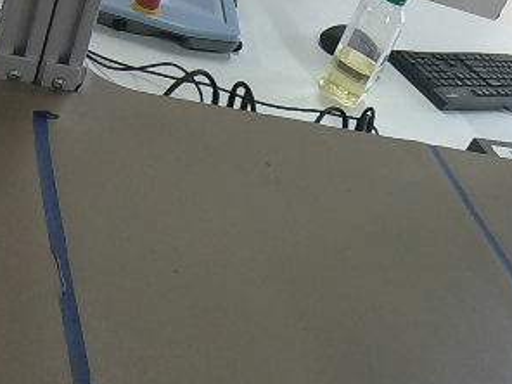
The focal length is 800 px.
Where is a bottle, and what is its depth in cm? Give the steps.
Position in the image: (364, 40)
Endpoints: (353, 17), (396, 39)
Span in pixels = sqrt((396 - 353)^2 + (39 - 17)^2) = 48 px
True span: about 6.1 cm
Depth = focal length * true span / span in pixels = 800 * 6.1 / 48 = 101.7 cm
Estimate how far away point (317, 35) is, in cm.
119.3
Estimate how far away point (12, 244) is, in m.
0.490
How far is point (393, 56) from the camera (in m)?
1.226
